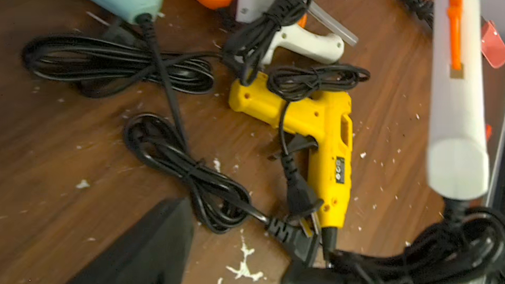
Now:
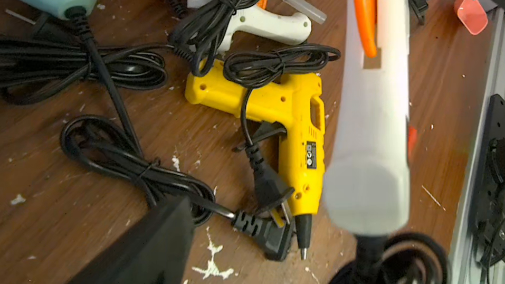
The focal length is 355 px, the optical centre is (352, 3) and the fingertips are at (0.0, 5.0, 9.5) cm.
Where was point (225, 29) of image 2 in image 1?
[269, 44]
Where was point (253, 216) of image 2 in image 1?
[284, 223]
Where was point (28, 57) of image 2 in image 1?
[103, 55]
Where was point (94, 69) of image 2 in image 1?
[156, 71]
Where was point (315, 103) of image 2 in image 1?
[345, 121]
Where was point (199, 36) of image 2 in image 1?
[247, 49]
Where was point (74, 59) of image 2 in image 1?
[139, 61]
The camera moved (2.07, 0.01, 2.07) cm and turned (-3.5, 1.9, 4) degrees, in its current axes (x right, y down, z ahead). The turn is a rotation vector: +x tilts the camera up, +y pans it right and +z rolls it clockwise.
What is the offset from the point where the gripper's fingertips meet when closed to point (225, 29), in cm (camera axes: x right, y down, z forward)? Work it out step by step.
In image 1: (269, 44)
Lens distortion: small
With the camera's turn undone = (269, 44) rotated by (3.5, -1.9, -4) degrees = (259, 29)
Shift in x = 259 - 225 = 34 px
Pixels from centre = 259 - 352 = -93 px
Depth = (focal length × move right - pixels from centre × move ahead) / shift = (355 × 2.07 - (-93) × 2.07) / 34 = (734.85 - (-192.51)) / 34 = 927.36 / 34 = 27.3 cm
Right of the camera ≈ -9.8 cm
Down from the camera ≈ 1.8 cm
From the fingertips = (right, down, depth) - fingertips = (-9.8, 1.8, 27.3) - (0.0, 5.0, 9.5) = (-9.8, -3.2, 17.8) cm
Between the fingers? no
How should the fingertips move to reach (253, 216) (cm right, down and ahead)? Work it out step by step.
In image 1: (284, 223)
Lens distortion: small
With the camera's turn undone = (284, 223) rotated by (3.5, -1.9, -4) degrees = (289, 200)
Shift in x = 289 - 253 = 36 px
Pixels from centre = 289 - 352 = -63 px
Depth = (focal length × move right - pixels from centre × move ahead) / shift = (355 × 2.07 - (-63) × 2.07) / 36 = (734.85 - (-130.41)) / 36 = 865.26 / 36 = 24.0 cm
Right of the camera ≈ -6.7 cm
Down from the camera ≈ 13.4 cm
From the fingertips = (right, down, depth) - fingertips = (-6.7, 13.4, 24.0) - (0.0, 5.0, 9.5) = (-6.7, 8.4, 14.5) cm
Between the fingers? no
